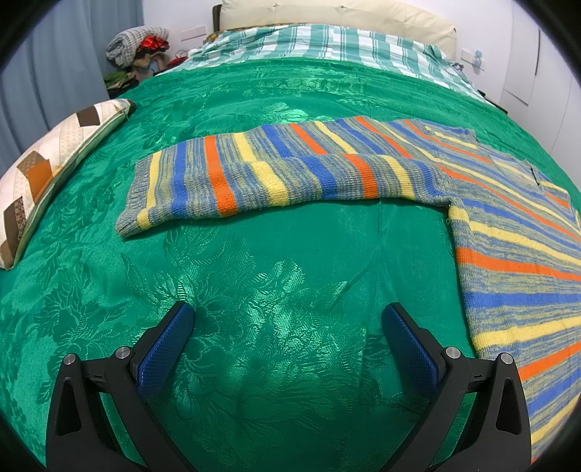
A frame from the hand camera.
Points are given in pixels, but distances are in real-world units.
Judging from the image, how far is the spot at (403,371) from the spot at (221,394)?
87 mm.
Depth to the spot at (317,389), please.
85 mm.
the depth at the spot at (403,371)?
85 mm.
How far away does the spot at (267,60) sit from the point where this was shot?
577 mm.
